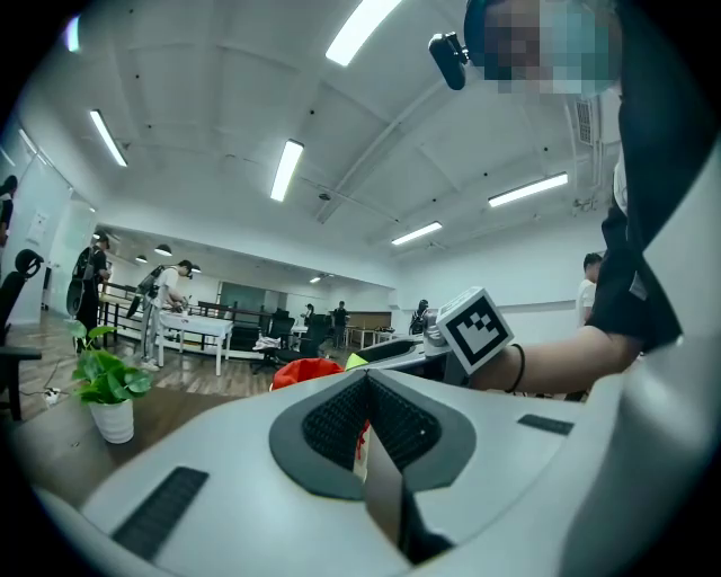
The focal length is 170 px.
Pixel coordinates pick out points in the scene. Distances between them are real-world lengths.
**Question:** distance from the spot at pixel (264, 175) to the spot at pixel (320, 206)? A rough figure will do.
**Answer:** Approx. 1.4 m.

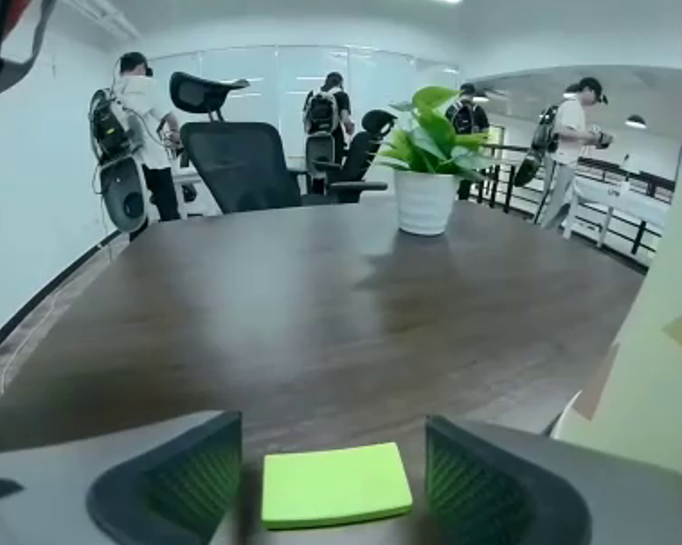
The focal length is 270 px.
**Question:** distance from the spot at pixel (206, 89) to the spot at pixel (441, 58)? A rough figure will do.
**Answer:** Approx. 4.7 m.

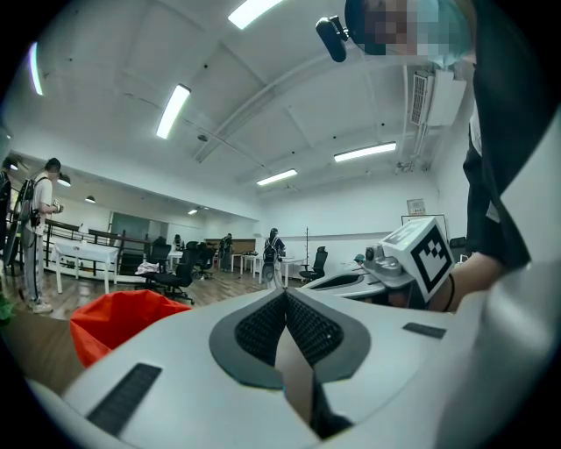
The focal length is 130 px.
**Question:** distance from the spot at pixel (234, 281) to the spot at pixel (221, 165)? A rough figure will do.
**Answer:** Approx. 3.5 m.

